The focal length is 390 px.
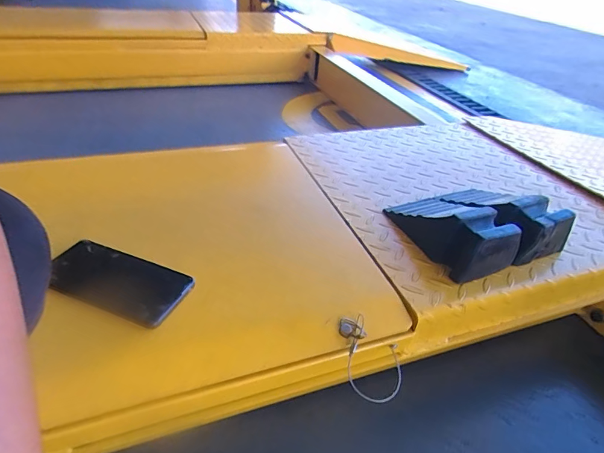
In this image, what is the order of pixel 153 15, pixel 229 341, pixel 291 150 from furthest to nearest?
pixel 153 15
pixel 291 150
pixel 229 341

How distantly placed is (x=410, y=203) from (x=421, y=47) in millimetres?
2222

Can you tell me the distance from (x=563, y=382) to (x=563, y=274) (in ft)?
0.68

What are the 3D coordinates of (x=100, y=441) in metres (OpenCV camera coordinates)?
(-0.180, 0.193, 0.353)

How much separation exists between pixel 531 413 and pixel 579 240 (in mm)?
255

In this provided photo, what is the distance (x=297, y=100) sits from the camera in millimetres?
1597

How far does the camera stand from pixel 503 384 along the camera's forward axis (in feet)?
1.92

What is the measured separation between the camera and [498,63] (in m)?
2.27

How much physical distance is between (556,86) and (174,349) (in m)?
2.21

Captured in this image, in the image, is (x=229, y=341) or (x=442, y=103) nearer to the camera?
(x=229, y=341)

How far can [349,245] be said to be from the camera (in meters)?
0.53

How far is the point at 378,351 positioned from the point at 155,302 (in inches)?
9.73

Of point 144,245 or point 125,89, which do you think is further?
point 125,89

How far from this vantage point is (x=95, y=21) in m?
1.95

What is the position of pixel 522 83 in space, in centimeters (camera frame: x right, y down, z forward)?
(103.7, -67.2, 184.7)

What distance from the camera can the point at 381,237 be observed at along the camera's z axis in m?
0.55

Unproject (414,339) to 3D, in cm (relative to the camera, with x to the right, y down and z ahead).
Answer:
(12.9, 12.9, 45.0)

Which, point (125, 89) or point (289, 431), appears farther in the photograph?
point (125, 89)

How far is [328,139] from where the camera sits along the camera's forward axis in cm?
80.9

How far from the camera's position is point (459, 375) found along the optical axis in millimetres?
588

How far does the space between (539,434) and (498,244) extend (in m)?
0.28

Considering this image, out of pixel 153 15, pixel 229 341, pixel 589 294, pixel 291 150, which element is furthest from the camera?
pixel 153 15

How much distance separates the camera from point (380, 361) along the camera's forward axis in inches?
17.60
